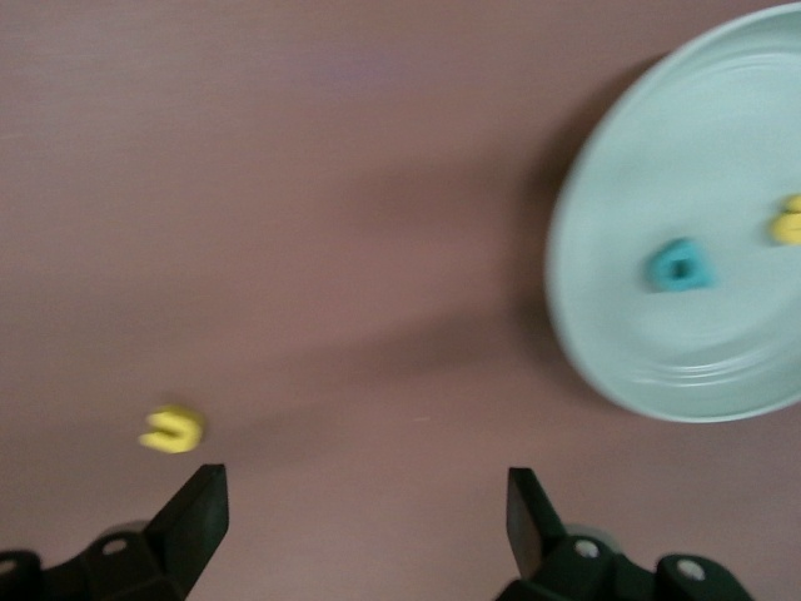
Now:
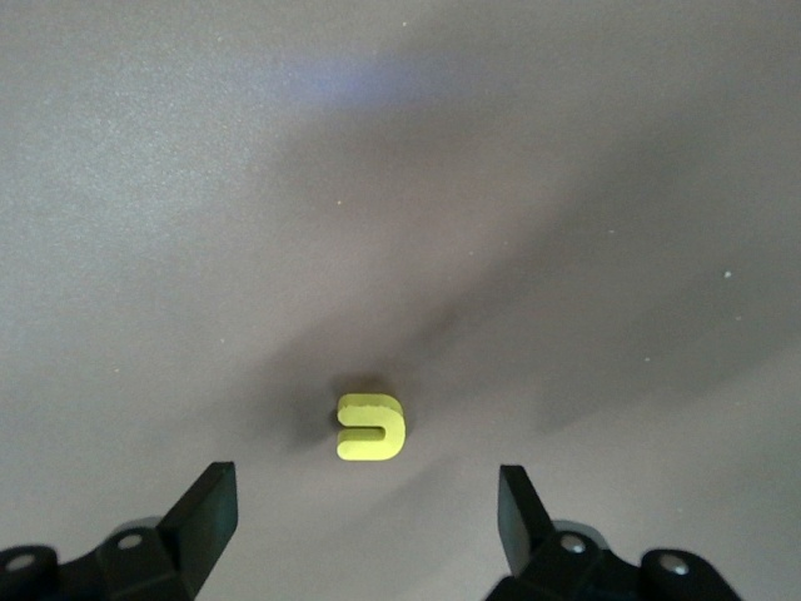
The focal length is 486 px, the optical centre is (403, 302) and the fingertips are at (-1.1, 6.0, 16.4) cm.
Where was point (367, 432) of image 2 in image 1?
[169, 433]
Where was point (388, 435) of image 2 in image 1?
[184, 438]
